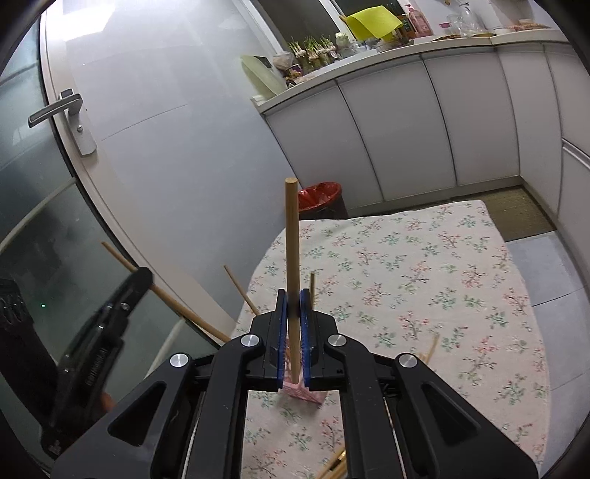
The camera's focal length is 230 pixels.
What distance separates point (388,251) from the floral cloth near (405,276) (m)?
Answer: Best guess: 0.089 m.
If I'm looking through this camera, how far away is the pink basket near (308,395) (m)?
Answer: It's 0.274 m away.
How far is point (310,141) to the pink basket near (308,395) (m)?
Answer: Roughly 1.036 m.
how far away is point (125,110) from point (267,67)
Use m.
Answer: Looks like 0.976 m.
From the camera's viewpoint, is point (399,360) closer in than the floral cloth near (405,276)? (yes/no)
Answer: yes
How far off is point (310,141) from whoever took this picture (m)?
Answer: Depth: 1.029 m.
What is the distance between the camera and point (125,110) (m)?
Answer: Estimated at 0.434 m.
